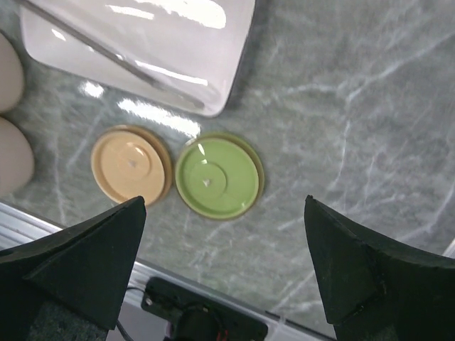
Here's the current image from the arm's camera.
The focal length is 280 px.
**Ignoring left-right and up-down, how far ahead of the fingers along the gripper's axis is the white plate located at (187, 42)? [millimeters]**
214 mm

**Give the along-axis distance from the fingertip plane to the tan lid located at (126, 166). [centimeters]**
15.5 cm

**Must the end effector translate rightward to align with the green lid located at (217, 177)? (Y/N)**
N

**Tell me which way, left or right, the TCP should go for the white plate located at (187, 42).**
Left

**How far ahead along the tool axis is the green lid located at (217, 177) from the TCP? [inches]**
5.2 in

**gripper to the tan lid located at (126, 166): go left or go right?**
Left

